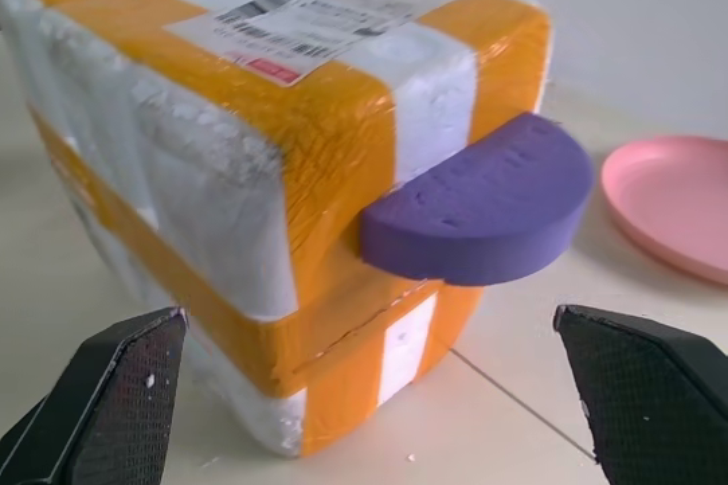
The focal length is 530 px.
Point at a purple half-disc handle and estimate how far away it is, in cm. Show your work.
Location: (480, 200)
Edge pixels: (446, 160), (518, 279)
Size in the image = sqrt((518 - 446)^2 + (279 - 160)^2) = 139 px
Real size: about 4.7 cm
Distance = focal length * real size / size in the image = 530 * 4.7 / 139 = 17.9 cm
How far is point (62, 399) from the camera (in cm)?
6.5
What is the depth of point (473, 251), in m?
0.16
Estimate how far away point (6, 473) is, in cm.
5.7
